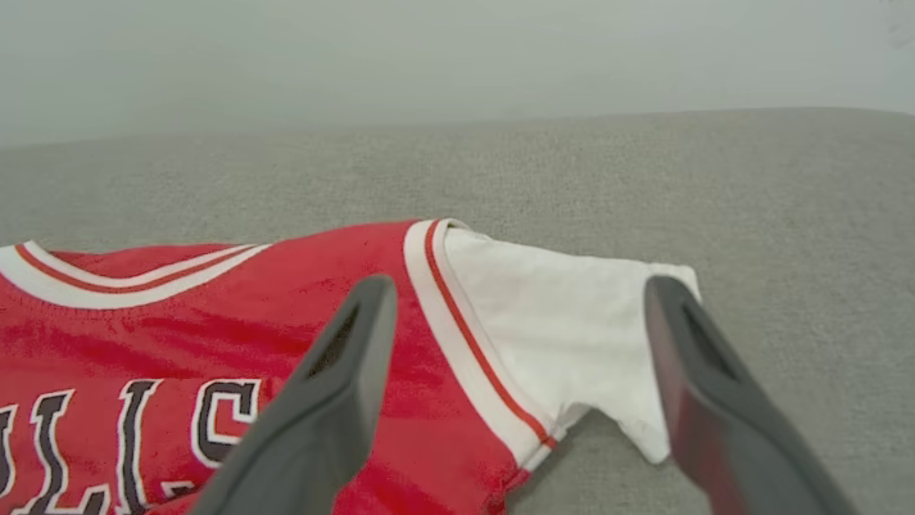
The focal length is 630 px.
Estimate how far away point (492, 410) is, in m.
0.228
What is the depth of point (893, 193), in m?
0.347
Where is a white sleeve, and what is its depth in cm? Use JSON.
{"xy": [557, 306], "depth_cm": 24.4}
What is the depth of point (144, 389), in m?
0.225
